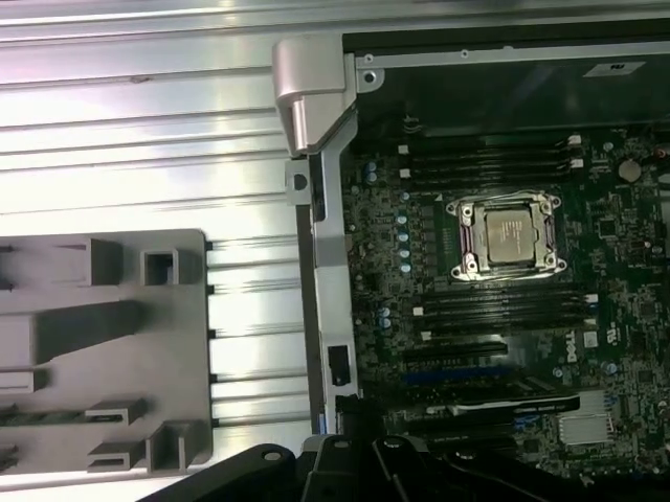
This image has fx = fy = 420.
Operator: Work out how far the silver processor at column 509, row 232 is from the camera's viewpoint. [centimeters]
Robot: about 35.5 centimeters
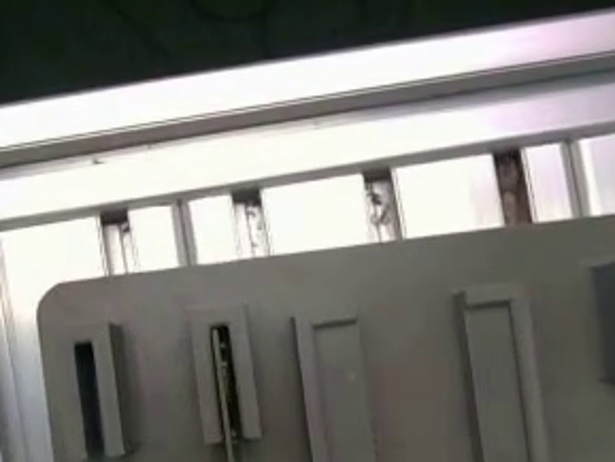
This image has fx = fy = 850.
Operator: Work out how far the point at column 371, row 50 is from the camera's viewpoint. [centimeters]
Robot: about 26.6 centimeters
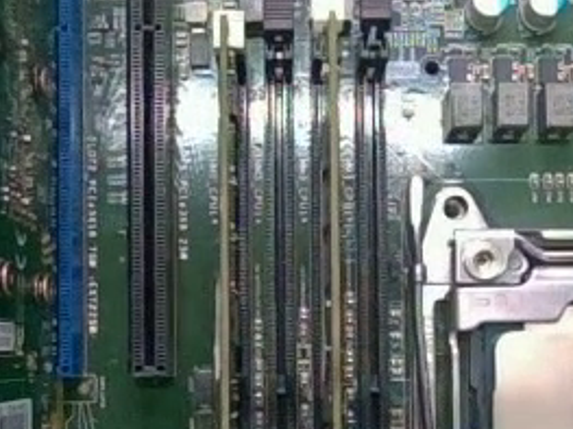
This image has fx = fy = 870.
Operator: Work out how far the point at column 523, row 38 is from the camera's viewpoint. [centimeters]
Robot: about 20.3 centimeters
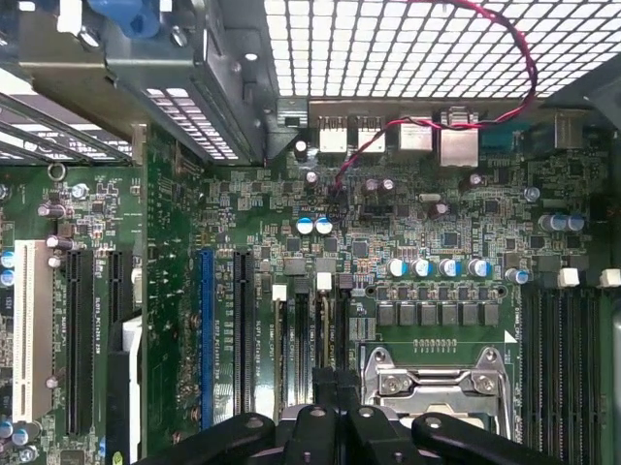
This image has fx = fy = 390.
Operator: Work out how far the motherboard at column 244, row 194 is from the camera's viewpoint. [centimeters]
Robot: about 19.5 centimeters
